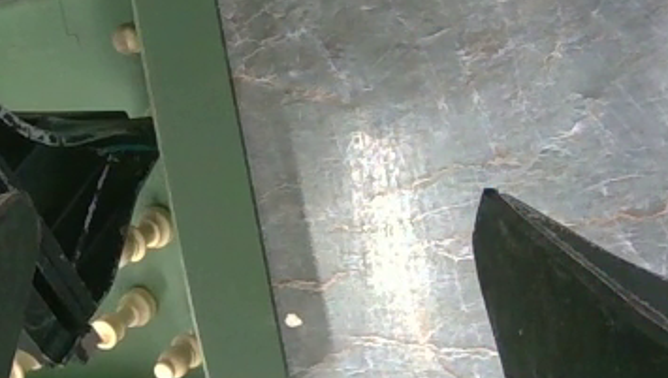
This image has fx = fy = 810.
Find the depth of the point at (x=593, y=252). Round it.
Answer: 12 cm
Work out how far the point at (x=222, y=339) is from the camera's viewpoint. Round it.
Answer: 30 cm
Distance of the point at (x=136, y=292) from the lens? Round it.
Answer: 36 cm
